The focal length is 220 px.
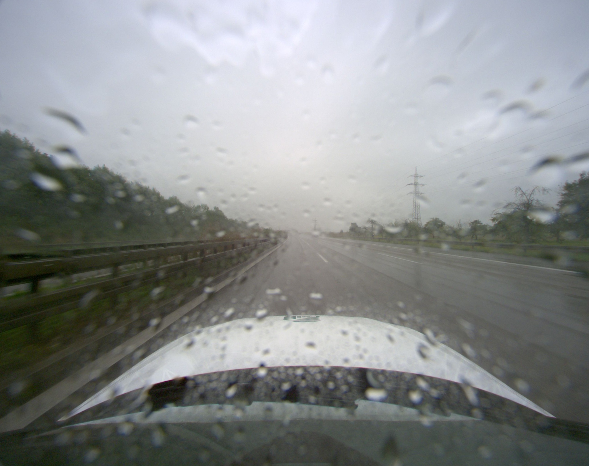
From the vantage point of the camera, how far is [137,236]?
36.7 metres

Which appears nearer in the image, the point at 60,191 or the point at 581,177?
the point at 581,177

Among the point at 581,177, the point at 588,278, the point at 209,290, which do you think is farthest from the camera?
the point at 581,177

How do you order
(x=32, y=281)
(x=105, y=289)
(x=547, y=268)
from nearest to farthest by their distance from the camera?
(x=32, y=281)
(x=105, y=289)
(x=547, y=268)

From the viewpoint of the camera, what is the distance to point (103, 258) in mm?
3876

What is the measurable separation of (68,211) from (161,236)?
14.5m

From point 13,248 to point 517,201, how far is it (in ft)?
180

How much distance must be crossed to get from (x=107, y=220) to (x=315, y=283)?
42.0 metres

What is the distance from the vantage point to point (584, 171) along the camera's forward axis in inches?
861

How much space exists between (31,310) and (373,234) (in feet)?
137

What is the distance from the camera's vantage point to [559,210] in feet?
78.9

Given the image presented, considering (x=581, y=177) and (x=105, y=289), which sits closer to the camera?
(x=105, y=289)

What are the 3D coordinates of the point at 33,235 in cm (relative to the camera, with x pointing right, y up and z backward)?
(-2726, -40, -2268)

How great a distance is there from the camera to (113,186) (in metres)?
35.4

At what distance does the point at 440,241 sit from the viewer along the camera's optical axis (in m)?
21.6

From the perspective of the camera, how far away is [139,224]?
41.6m

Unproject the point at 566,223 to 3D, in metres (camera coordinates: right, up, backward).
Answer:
(28.95, 0.92, -23.80)

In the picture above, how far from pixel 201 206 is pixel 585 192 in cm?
8014

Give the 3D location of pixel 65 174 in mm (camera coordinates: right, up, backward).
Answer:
(-30931, 7518, -29204)

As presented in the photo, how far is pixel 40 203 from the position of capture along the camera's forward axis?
2436 cm

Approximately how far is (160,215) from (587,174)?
208ft

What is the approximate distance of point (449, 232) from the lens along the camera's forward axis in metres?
42.3

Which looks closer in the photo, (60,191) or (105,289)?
(105,289)
